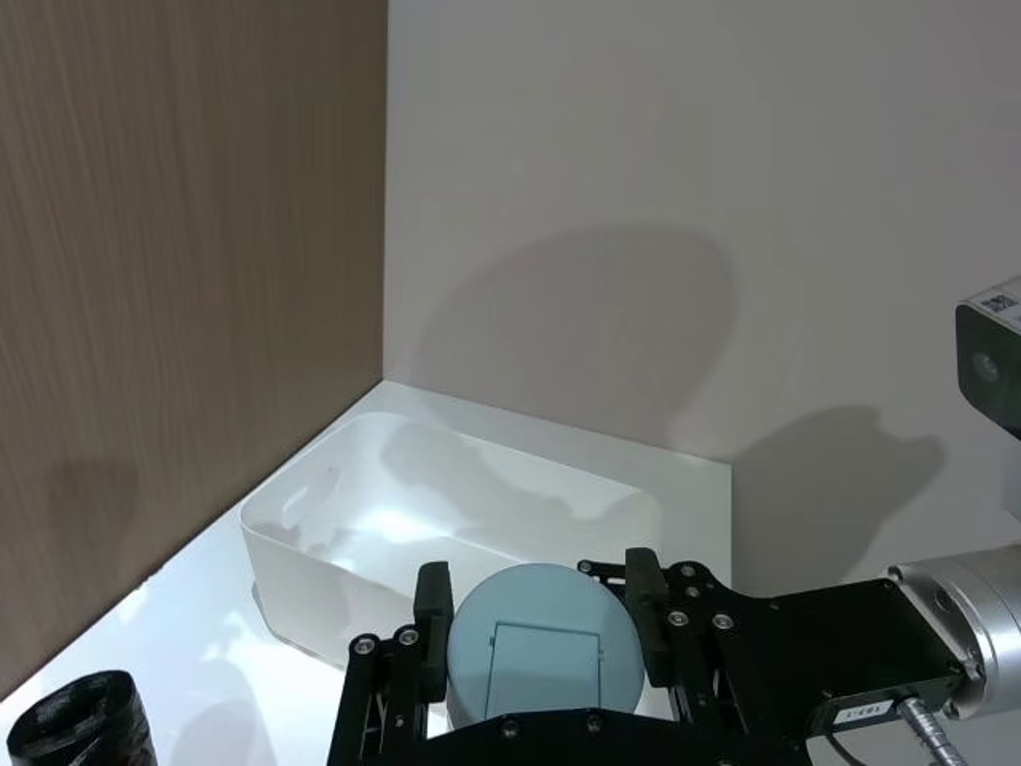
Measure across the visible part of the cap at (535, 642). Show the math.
Actual size: about 5.0 cm
Edges: (447, 650), (636, 633)
Apparent size = sqrt((636 - 447)^2 + (650 - 633)^2) = 190 px
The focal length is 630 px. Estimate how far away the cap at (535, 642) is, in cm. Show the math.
Distance from the camera = focal length * actual size / apparent size = 630 * 5.0 / 190 = 16.6 cm
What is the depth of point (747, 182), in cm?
65.5
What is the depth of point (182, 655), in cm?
48.6
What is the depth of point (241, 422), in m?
0.627
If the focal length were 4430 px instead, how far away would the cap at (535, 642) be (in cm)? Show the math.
Distance from the camera = focal length * actual size / apparent size = 4430 * 5.0 / 190 = 116.6 cm
